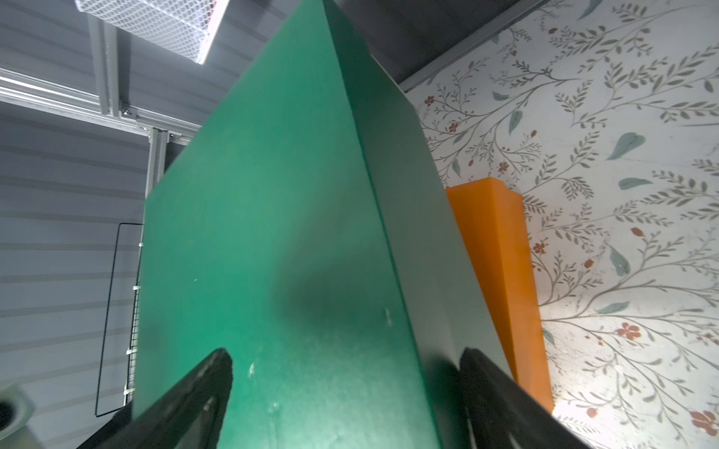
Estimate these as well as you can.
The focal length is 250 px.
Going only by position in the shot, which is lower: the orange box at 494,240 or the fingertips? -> the fingertips
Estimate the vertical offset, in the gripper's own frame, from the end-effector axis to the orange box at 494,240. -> 1.7 in down
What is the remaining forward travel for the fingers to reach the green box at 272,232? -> 1.7 in
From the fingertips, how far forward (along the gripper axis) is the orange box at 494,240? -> 6.3 in
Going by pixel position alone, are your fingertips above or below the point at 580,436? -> above
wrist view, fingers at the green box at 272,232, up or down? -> up
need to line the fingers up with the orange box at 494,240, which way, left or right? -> right
